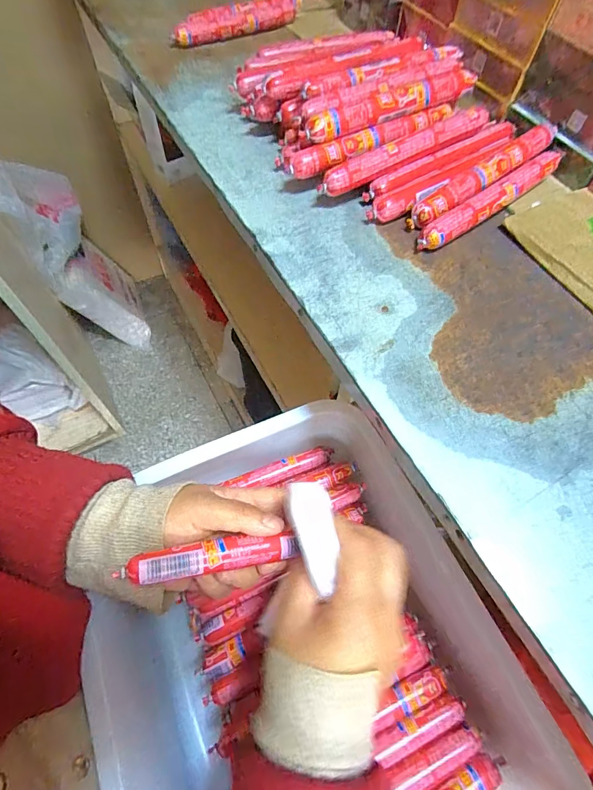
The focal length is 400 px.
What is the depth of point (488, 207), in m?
0.315
